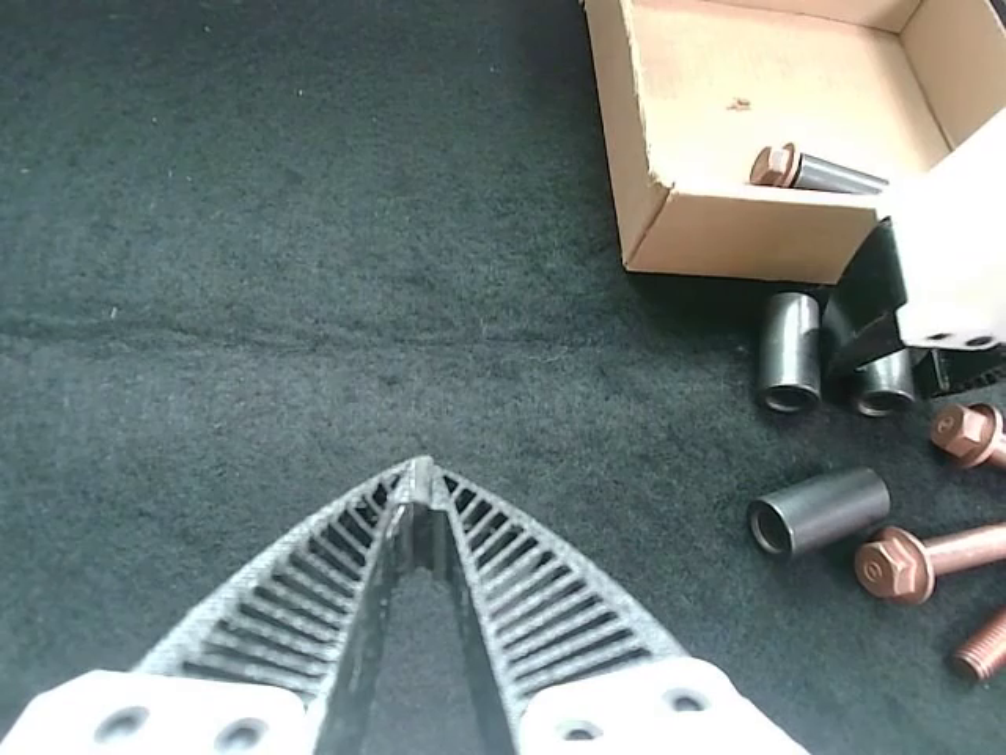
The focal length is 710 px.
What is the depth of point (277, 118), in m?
0.24
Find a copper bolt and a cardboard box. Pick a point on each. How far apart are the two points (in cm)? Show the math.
Copper bolt: pixel (969, 433), depth ≈ 22.4 cm
Cardboard box: pixel (877, 85), depth ≈ 32.0 cm
Offset across the image ≈ 14.8 cm
Depth offset = 32.0 − 22.4 = 9.6 cm
Straight-line distance = √(offset across the image² + depth offset²) = √(14.8² + 9.6²) = 17.6 cm
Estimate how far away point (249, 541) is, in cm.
17.7
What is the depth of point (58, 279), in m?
0.20
